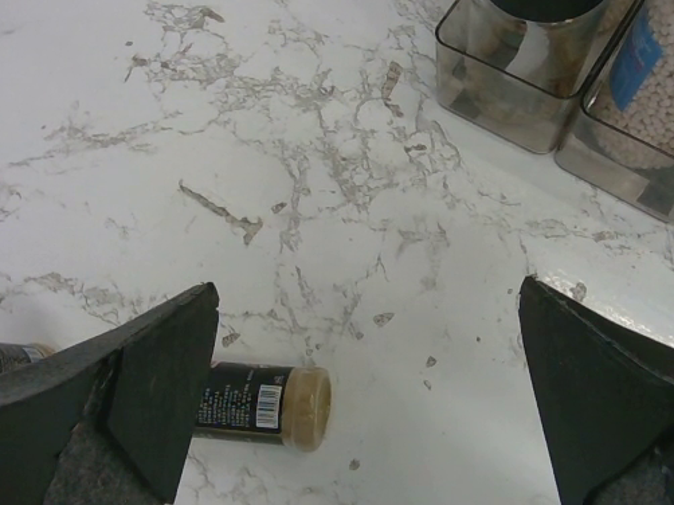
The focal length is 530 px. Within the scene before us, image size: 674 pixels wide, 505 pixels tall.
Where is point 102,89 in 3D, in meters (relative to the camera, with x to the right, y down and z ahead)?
(-0.157, -0.110, 0.359)

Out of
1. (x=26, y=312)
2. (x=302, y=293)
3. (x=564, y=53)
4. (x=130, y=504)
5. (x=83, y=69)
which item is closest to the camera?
(x=130, y=504)

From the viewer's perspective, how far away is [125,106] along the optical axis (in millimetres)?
352

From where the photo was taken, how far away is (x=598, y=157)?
0.834 feet

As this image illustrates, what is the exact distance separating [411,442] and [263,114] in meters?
0.211

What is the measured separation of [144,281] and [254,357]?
82 mm

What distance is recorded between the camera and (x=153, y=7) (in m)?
0.371

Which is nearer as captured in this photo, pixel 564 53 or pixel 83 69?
pixel 564 53

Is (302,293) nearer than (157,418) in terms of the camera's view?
No

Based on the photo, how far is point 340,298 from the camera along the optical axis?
0.292 metres

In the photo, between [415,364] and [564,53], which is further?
[415,364]

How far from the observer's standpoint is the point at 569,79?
0.832 feet

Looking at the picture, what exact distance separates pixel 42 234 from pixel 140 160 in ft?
0.245

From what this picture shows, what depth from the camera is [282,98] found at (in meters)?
0.333

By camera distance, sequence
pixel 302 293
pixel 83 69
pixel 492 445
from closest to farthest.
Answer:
pixel 492 445, pixel 302 293, pixel 83 69

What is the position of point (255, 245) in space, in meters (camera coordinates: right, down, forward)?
(-0.047, -0.004, 0.309)

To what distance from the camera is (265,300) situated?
300 mm

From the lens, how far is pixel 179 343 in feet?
0.407

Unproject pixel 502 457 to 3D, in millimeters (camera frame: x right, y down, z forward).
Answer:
(81, 100, 257)

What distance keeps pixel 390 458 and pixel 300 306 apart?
9.1 centimetres

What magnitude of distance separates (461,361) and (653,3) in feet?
0.605

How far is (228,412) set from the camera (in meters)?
0.249

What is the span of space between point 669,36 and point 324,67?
199 millimetres
